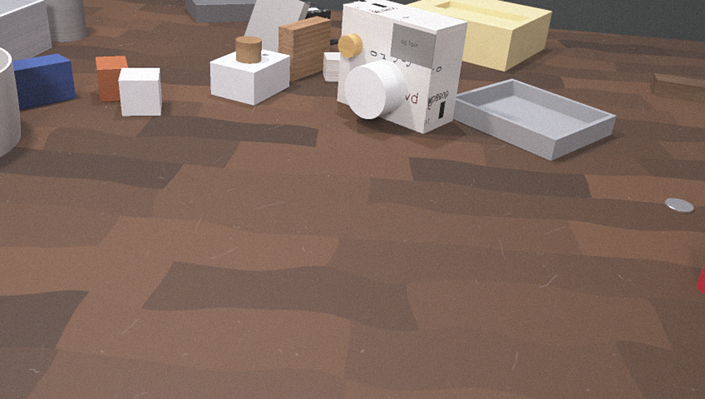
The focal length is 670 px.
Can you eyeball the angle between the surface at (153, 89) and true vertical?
0 degrees
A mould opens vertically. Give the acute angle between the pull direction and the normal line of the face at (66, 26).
90 degrees
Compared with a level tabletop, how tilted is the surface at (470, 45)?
90 degrees
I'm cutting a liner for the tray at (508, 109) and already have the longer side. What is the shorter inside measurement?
9.6 centimeters
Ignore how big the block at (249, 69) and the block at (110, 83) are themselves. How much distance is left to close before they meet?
7.6 centimeters
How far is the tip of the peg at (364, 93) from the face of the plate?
3.1 centimeters
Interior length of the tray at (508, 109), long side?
11.3 centimeters
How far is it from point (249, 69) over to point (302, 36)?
9.3 centimeters
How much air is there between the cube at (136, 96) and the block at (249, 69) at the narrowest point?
5.0 centimeters
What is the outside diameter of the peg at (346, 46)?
2.1 centimeters
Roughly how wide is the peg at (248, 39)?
2.5 centimeters
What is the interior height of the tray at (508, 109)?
1.5 centimeters
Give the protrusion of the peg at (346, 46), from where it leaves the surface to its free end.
1.2 centimeters
